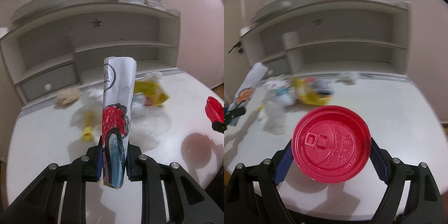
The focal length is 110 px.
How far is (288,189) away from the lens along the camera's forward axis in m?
0.127

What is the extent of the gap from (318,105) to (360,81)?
7.03 inches

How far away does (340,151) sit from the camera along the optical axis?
10.2cm

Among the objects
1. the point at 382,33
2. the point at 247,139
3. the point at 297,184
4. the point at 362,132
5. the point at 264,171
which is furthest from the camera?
the point at 382,33

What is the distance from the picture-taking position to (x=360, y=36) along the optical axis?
1.299ft

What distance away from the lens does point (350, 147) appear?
104mm

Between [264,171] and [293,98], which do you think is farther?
[293,98]

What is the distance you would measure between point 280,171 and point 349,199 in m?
0.117

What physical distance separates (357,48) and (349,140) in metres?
0.485

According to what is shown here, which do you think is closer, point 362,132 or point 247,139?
point 362,132

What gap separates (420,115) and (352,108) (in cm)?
18.7

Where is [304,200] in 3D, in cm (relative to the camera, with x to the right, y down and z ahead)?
(-4.8, 13.8, 11.5)

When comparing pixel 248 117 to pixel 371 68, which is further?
pixel 371 68

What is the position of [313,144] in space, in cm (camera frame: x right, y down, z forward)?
(-2.3, 3.4, 10.3)

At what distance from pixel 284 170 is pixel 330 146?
5.1 centimetres

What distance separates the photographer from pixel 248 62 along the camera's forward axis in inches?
14.19

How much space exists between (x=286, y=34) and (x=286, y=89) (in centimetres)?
27.7

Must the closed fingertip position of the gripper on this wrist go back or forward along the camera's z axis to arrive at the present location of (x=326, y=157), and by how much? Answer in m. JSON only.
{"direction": "back", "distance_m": 0.031}

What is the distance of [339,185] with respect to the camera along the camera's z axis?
134 mm

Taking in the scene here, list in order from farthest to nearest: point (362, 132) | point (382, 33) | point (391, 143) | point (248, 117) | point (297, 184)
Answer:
point (382, 33), point (248, 117), point (391, 143), point (297, 184), point (362, 132)

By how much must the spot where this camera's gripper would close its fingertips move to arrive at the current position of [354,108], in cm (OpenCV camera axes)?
(4.9, -4.6, 12.0)

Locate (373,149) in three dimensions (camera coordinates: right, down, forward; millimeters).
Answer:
(37, 36, 95)

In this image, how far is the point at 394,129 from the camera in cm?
19.6

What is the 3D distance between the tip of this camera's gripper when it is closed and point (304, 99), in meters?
0.134

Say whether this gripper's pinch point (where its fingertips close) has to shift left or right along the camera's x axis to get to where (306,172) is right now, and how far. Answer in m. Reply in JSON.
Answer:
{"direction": "left", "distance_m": 0.023}

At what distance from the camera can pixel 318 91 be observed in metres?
0.239

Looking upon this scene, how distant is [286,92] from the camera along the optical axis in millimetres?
236
